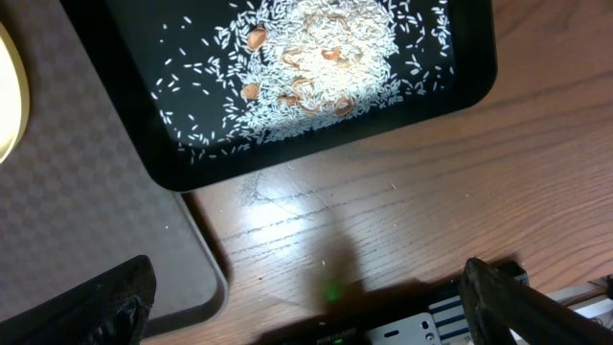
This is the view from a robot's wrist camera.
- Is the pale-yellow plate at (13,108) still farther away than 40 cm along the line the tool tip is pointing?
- No.
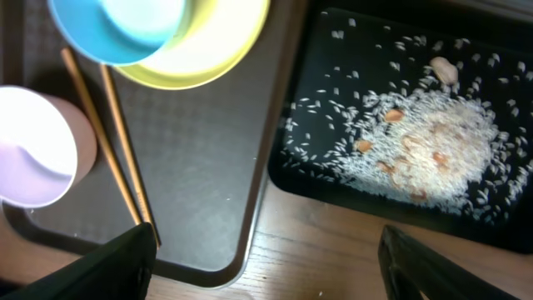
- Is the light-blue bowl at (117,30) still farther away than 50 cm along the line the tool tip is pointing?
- No.
